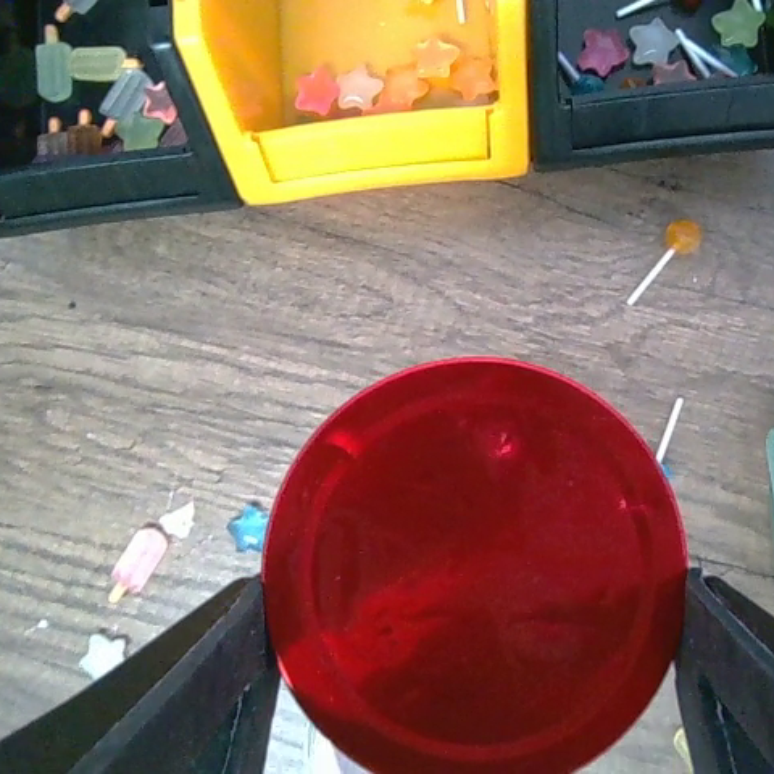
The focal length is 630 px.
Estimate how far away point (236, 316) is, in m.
0.29
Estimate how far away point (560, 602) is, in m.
0.09
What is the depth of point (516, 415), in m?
0.09
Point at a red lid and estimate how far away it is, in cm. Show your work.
Location: (478, 557)
Edges: (265, 565), (686, 565)
Span in pixels = 686 - 265 = 421 px
True span: about 5.9 cm
Depth = focal length * true span / span in pixels = 630 * 5.9 / 421 = 8.8 cm
